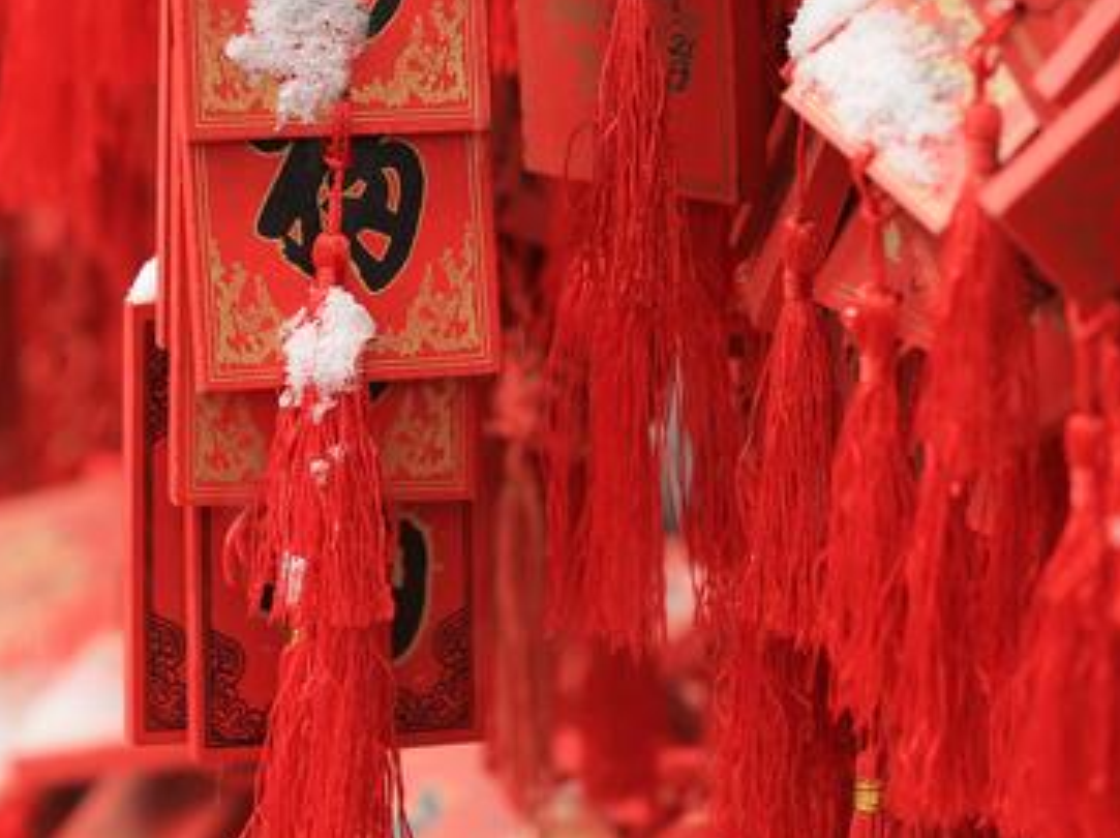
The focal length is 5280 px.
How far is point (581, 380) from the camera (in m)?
1.238
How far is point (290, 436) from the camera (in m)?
1.157
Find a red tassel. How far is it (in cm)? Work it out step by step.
Location: (969, 510)
Edge pixels: (944, 820), (994, 113)
Span in pixels = sqrt((994 - 944)^2 + (820 - 113)^2) = 709 px
Real span ≈ 15.1 cm
Depth = focal length * real span / span in pixels = 5280 * 15.1 / 709 = 112.5 cm
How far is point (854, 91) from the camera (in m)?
1.148
